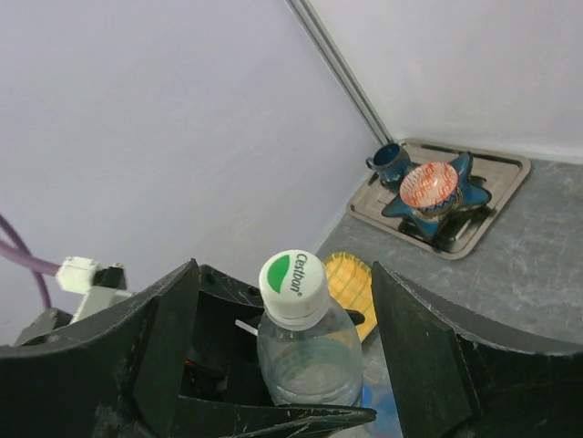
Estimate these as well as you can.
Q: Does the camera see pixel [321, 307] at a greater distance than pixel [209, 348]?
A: No
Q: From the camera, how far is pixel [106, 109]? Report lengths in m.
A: Approx. 0.63 m
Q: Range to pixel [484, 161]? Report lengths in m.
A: Approx. 0.75 m
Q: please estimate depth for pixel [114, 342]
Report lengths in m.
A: Approx. 0.08 m
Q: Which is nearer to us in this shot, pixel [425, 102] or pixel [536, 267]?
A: Pixel [536, 267]
